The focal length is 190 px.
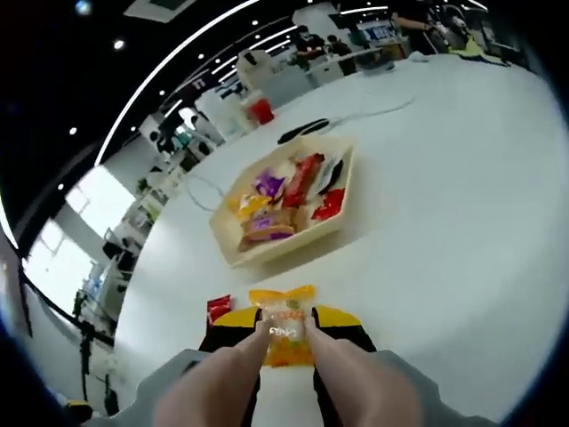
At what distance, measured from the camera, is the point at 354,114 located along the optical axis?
319mm

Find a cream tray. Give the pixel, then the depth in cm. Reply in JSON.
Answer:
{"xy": [233, 252], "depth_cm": 20.6}

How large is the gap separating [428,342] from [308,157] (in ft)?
0.794

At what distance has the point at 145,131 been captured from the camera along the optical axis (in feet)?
13.806

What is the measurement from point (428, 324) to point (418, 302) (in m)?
0.018

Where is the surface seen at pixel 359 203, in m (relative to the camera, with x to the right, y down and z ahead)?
(0.073, -0.018, 0.180)

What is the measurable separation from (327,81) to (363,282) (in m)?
2.700

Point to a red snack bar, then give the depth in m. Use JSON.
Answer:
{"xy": [218, 310], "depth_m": 0.172}

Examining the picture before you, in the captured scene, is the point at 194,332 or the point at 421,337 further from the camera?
the point at 194,332

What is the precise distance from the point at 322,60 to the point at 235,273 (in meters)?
3.364

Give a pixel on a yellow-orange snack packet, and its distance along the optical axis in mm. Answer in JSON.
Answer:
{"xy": [283, 324], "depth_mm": 113}

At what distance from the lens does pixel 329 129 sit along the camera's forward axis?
32.0 cm

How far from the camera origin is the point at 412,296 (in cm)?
10.2

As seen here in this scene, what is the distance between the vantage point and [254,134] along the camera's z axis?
606 millimetres

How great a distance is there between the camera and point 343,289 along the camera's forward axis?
0.443 ft

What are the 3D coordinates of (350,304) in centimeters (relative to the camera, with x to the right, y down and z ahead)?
(4.7, 6.2, 12.4)

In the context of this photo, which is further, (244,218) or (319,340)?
(244,218)

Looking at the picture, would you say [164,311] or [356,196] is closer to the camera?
[356,196]

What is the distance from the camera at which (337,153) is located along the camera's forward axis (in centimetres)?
21.6

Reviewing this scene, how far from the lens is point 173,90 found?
4.003 metres
